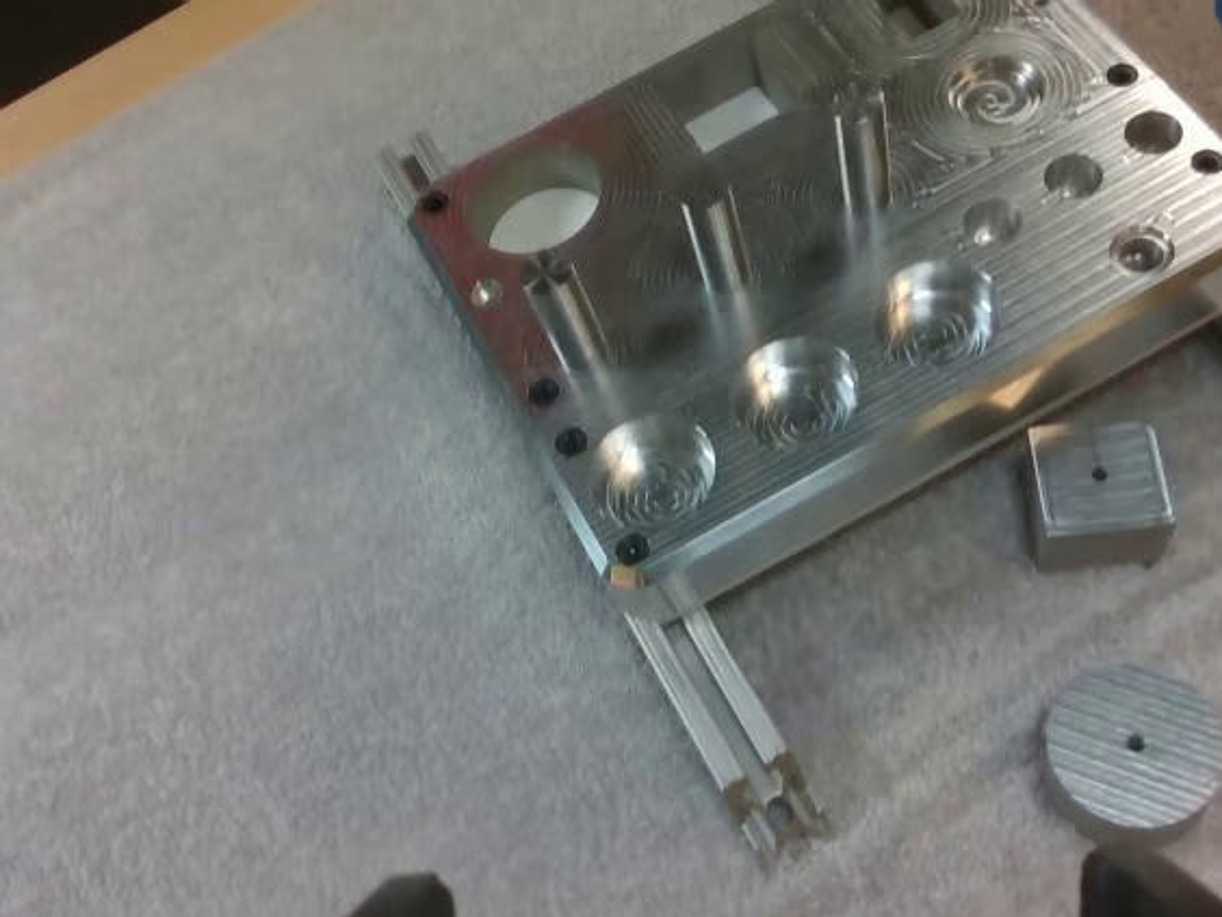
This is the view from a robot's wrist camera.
[request] Check whether the square grey block at <1095, 478> measures more than 1.7 cm from side to side. (yes/no)
[reply] Yes
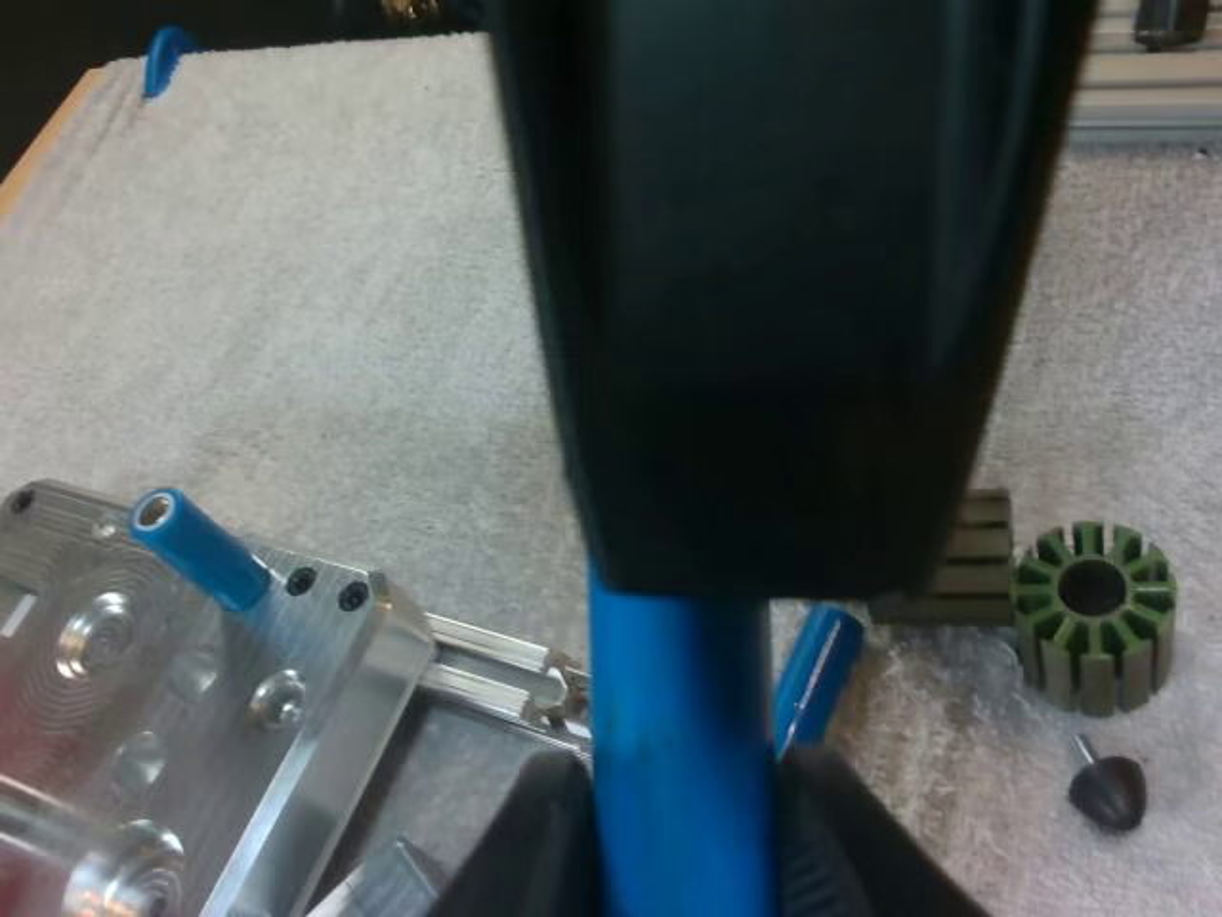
[request] Check whether the blue cylinder at <167, 524> measures more than 3.8 cm from side to side. (yes/no)
[reply] No
